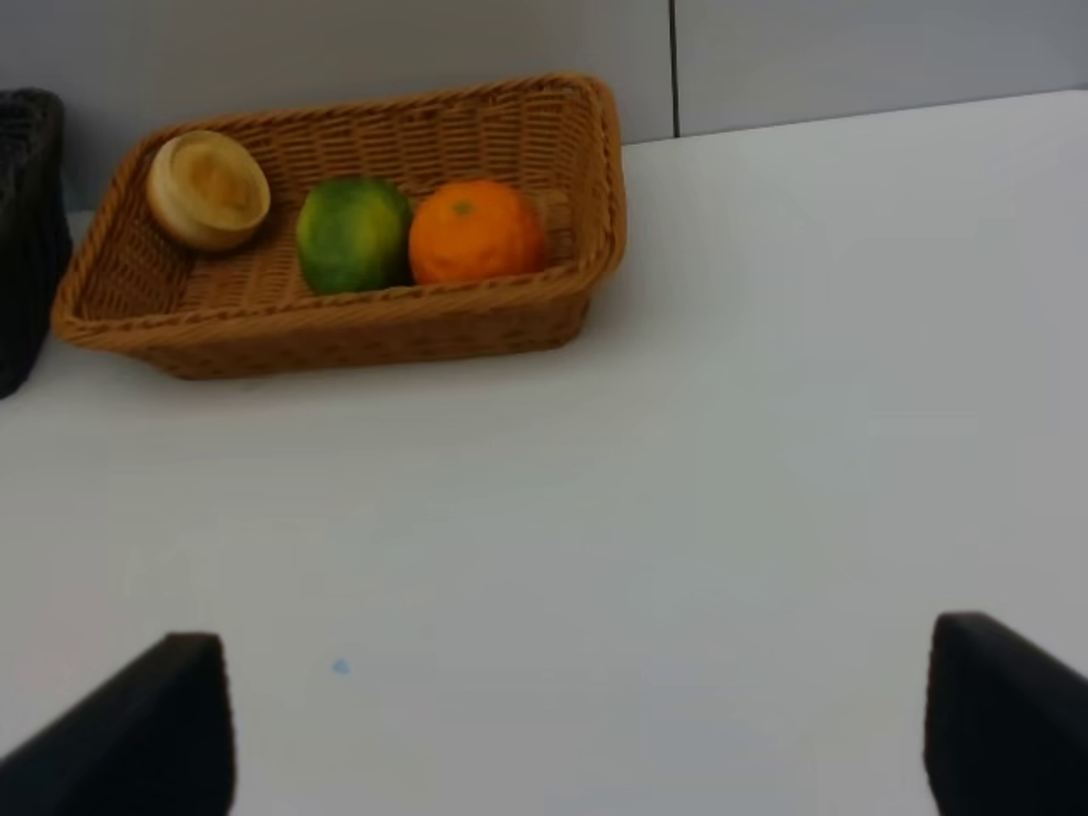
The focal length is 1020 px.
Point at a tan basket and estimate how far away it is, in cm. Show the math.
Position in the image: (198, 315)
Endpoints: (72, 262), (624, 204)
Size in the image = sqrt((624 - 72)^2 + (262 - 204)^2) = 555 px
Physical size ≈ 30.1 cm
Depth = focal length * physical size / size in the image = 1020 * 30.1 / 555 = 55.3 cm
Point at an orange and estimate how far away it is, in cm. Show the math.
Position in the image: (478, 230)
Endpoints: (410, 234), (541, 227)
Size in the image = sqrt((541 - 410)^2 + (234 - 227)^2) = 131 px
Physical size ≈ 6.9 cm
Depth = focal length * physical size / size in the image = 1020 * 6.9 / 131 = 53.7 cm
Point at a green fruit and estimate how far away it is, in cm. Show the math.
Position in the image: (352, 220)
Endpoints: (296, 237), (407, 237)
Size in the image = 407 - 296 = 111 px
Physical size ≈ 5.9 cm
Depth = focal length * physical size / size in the image = 1020 * 5.9 / 111 = 54.2 cm
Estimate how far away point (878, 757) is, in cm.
38.3
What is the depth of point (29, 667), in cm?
46.3
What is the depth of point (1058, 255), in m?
0.552
